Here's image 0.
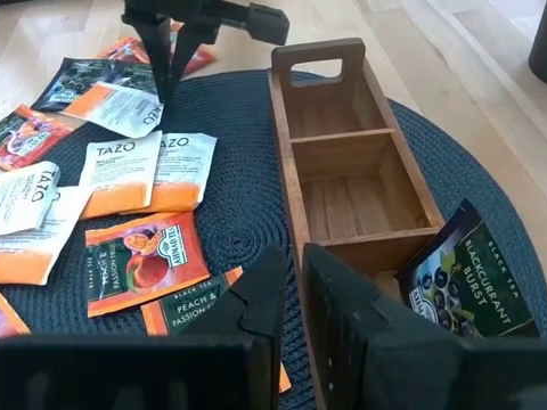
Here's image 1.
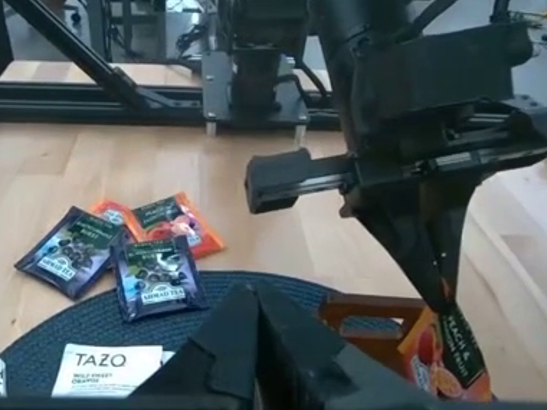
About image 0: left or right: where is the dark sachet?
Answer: right
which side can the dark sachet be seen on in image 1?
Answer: left
